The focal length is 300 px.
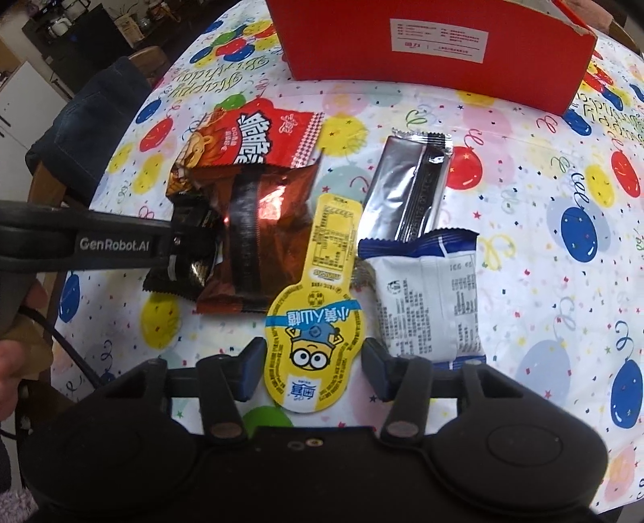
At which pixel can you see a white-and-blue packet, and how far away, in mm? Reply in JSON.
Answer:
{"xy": [427, 298], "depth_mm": 143}

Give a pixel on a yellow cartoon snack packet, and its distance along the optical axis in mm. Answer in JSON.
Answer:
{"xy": [316, 346], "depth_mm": 142}

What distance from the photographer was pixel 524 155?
0.185 metres

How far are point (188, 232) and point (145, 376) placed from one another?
0.107m

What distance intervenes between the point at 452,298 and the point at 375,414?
7.7 centimetres

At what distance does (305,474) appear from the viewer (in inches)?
1.79

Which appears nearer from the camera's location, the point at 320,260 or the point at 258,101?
the point at 320,260

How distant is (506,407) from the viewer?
0.186 feet

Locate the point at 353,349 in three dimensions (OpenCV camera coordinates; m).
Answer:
(0.018, 0.037, 0.142)

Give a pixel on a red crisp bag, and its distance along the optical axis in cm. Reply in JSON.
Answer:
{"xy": [258, 137], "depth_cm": 20.7}

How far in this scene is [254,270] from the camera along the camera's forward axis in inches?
6.44

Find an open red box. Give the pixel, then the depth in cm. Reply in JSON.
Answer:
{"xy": [423, 40], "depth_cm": 17.9}

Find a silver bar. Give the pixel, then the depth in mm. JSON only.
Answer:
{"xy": [407, 189], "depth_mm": 174}

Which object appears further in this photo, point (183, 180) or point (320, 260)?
point (183, 180)

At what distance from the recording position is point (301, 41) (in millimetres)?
210

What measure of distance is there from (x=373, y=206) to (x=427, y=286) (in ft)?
0.198

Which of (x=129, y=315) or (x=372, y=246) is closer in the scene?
(x=372, y=246)

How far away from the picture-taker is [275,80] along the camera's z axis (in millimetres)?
269

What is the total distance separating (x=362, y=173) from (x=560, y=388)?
0.667 feet

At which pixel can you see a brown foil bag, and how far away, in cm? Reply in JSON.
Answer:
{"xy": [258, 241], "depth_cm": 16.0}

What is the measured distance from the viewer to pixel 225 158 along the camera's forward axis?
0.662 feet

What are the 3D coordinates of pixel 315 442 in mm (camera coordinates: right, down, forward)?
(0, 35, 55)

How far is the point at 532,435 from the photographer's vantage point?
0.045 metres
